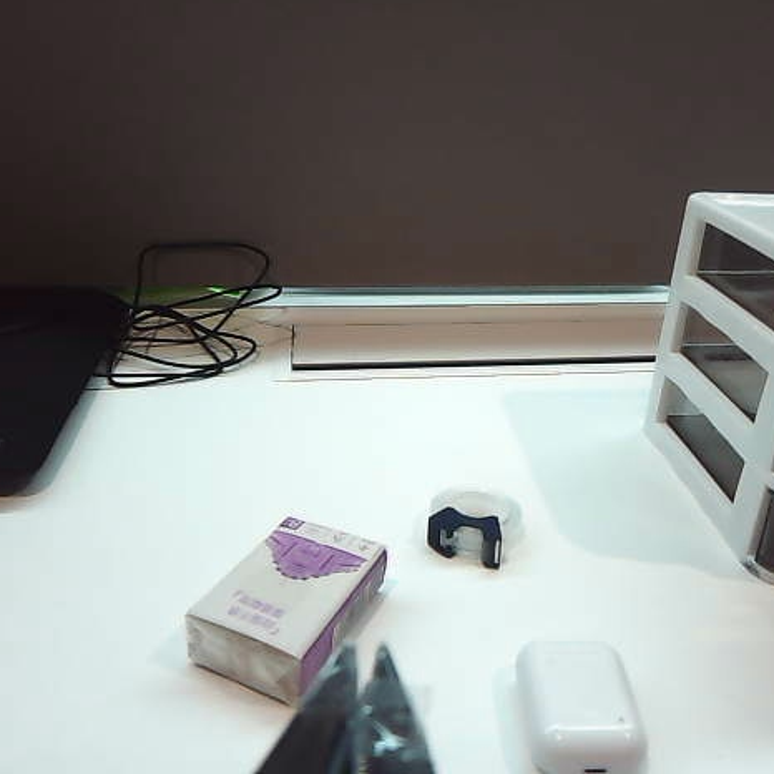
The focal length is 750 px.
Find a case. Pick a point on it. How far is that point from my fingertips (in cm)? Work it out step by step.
Where the fingertips would meet: pixel (365, 679), depth: about 9.5 cm
Case: pixel (578, 705), depth: about 27.7 cm
Forward = object depth - fingertip depth = 27.7 - 9.5 = 18.2 cm
Right of the fingertips: about 6.0 cm
Down from the fingertips: about 8.2 cm
Straight-line distance = sqrt(forward^2 + right^2 + down^2) = sqrt(18.2^2 + 6.0^2 + 8.2^2) = 20.8 cm
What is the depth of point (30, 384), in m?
0.480
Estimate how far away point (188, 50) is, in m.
0.578
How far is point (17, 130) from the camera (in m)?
0.586
